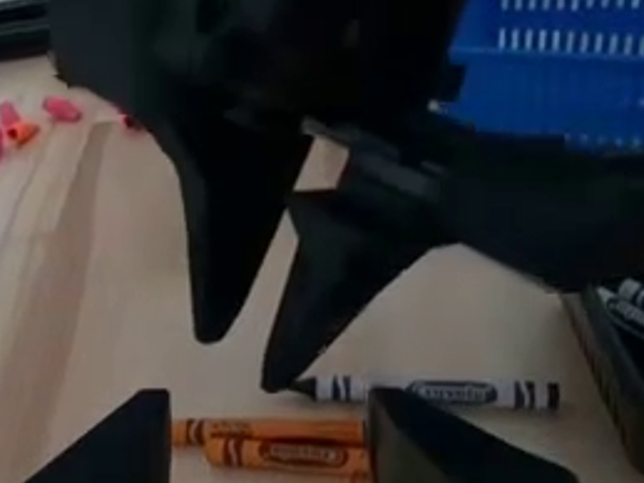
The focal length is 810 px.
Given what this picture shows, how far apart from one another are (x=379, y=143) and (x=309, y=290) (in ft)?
0.157

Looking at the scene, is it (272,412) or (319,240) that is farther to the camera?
(272,412)

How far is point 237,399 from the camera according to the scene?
292 millimetres

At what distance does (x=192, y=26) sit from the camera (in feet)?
0.507

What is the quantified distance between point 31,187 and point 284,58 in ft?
0.976

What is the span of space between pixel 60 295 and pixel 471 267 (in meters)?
0.178

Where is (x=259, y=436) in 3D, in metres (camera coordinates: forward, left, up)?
(0.272, 0.022, -0.067)

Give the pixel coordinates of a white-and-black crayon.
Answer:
[433, 392]

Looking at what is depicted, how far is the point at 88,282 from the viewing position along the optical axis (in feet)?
1.169

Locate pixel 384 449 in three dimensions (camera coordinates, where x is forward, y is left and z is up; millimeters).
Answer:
(98, -7, -25)

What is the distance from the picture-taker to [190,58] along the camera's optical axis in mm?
156

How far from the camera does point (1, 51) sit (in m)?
0.573

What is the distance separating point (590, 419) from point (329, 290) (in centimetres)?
10.9

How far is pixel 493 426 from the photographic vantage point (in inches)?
10.79

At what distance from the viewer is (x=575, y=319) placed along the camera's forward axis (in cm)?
28.4

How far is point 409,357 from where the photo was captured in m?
0.302

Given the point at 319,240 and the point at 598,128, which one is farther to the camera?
the point at 598,128

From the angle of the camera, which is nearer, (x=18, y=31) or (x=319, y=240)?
(x=319, y=240)
